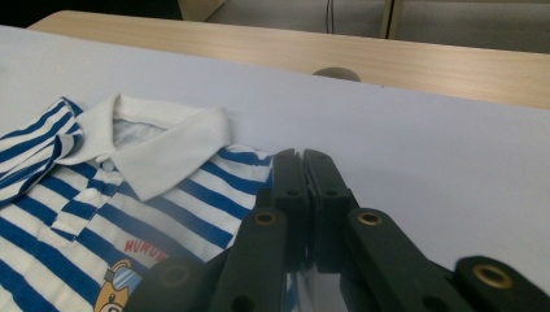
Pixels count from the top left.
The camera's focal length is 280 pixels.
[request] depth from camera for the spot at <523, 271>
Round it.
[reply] 0.13 m
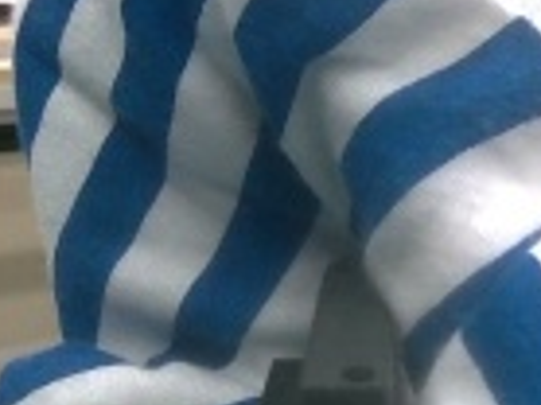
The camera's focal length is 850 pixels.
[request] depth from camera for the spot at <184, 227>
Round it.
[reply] 0.10 m
